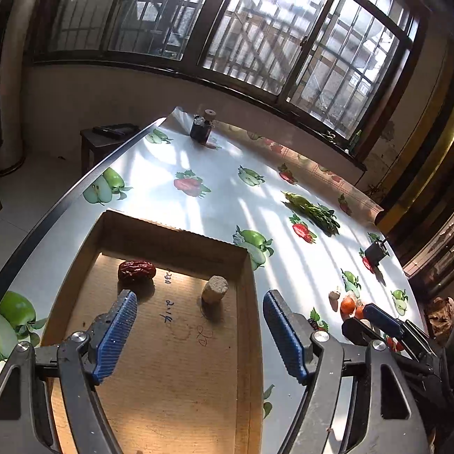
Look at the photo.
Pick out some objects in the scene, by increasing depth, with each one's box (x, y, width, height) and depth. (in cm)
cardboard box: [42, 211, 221, 243], 18.5 cm
dried red date: [118, 260, 38, 23], 22.1 cm
beige cork stopper: [202, 276, 26, 28], 23.5 cm
green leafy vegetable: [283, 192, 57, 44], 47.5 cm
dark glass bottle: [190, 109, 26, 36], 54.9 cm
wooden stool: [80, 129, 55, 47], 91.0 cm

